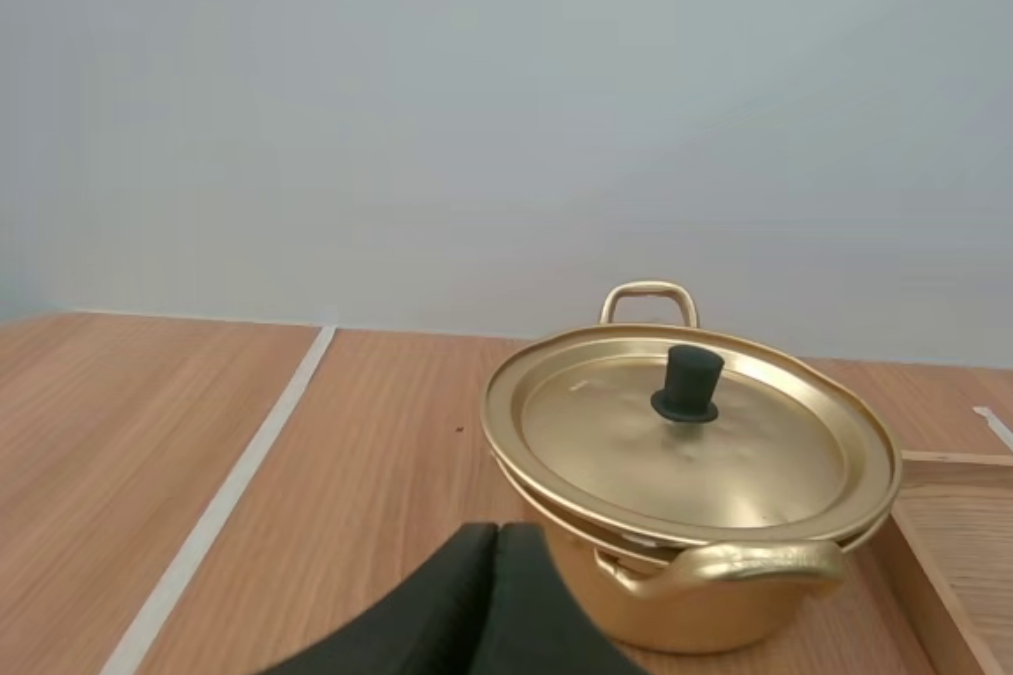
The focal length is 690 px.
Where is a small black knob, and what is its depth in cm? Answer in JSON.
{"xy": [693, 368], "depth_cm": 26.5}
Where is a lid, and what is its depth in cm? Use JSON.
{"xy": [681, 436], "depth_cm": 26.3}
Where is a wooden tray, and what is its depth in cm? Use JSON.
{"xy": [998, 551], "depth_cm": 32.4}
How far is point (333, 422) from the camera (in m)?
0.39
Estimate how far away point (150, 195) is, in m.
0.44
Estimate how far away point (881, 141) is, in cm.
42.2
